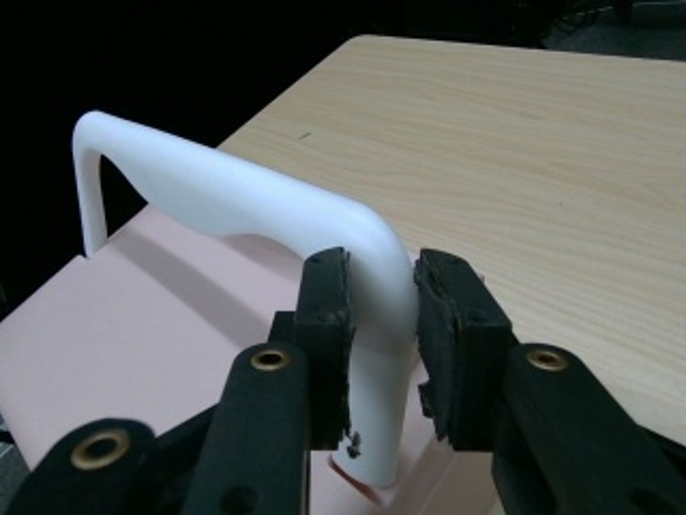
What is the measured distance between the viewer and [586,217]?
35.1 centimetres

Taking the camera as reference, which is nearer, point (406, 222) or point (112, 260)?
point (112, 260)

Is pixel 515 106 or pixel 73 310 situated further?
pixel 515 106

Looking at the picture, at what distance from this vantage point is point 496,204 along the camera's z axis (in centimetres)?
38.5

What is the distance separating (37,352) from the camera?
0.708 ft

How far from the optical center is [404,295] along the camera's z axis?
0.350 ft

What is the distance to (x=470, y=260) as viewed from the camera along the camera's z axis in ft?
1.170

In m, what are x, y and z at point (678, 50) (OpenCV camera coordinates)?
(1.026, -0.633, 1.415)

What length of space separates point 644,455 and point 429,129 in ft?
1.497

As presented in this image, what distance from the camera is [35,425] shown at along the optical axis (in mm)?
194

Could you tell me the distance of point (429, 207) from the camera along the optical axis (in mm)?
407

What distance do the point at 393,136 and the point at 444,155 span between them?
0.226 feet

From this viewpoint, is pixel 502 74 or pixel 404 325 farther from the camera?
pixel 502 74

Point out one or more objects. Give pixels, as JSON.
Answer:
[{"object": "white handle", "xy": [243, 198]}]

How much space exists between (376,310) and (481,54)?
1.718 ft

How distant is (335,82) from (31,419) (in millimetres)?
518

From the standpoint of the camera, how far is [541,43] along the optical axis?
1.630 meters

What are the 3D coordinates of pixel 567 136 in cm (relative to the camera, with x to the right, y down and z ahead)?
(19.9, -10.8, 41.3)
